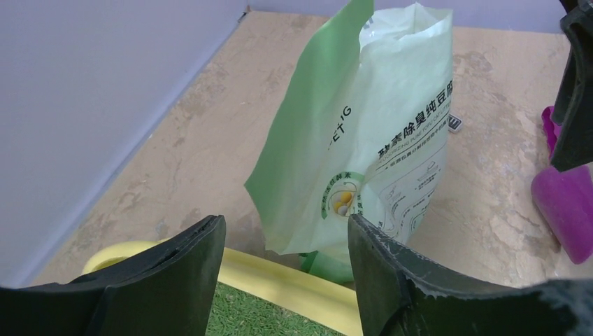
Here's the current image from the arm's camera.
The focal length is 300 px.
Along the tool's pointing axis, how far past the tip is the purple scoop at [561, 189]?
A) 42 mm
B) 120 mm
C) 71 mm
B) 120 mm

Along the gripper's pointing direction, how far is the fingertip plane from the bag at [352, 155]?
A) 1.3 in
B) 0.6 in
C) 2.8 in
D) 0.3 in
C) 2.8 in

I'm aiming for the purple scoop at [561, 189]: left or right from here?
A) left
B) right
B) right

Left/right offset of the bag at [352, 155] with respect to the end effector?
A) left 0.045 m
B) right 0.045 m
B) right 0.045 m

